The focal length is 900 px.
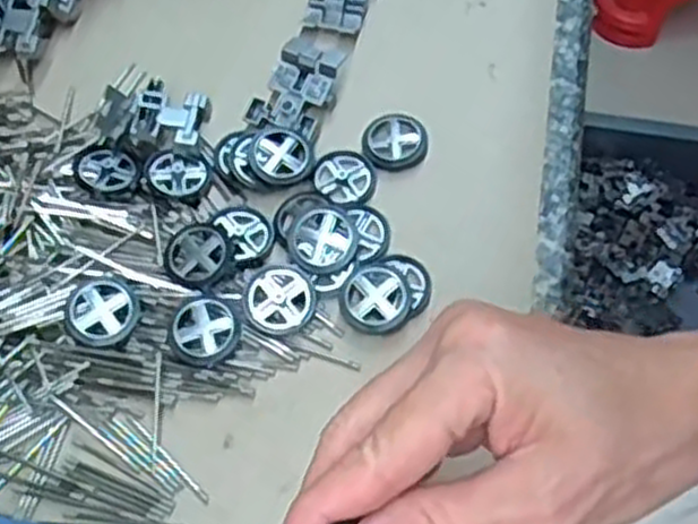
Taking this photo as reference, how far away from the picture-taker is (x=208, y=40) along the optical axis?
16.62 inches

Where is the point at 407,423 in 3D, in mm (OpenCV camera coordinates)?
(15, 41, 230)

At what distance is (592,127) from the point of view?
1005mm

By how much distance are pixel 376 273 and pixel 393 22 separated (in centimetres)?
13.8

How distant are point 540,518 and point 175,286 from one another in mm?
178

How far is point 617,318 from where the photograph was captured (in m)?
0.972

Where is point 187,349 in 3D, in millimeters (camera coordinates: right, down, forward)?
(-60, 32, 335)

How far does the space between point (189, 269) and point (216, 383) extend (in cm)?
4.7

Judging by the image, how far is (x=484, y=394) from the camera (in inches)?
9.02

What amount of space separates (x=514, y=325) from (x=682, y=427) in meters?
0.050

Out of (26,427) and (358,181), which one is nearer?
(26,427)

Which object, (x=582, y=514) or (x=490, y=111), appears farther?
(x=490, y=111)

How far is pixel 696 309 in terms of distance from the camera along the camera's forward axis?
0.987 metres

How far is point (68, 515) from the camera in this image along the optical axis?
31.4 centimetres

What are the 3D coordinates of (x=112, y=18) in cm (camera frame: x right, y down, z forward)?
(-11.4, -11.7, 43.3)

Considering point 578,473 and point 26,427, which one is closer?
point 578,473

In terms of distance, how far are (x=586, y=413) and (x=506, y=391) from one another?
0.021 metres

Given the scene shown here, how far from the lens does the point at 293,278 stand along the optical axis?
34.9 centimetres

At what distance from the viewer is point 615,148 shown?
3.247 feet

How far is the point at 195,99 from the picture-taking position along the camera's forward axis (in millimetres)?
393

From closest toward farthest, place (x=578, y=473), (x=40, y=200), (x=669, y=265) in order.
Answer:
(x=578, y=473), (x=40, y=200), (x=669, y=265)

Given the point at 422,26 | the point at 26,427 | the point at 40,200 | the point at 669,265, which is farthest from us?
the point at 669,265
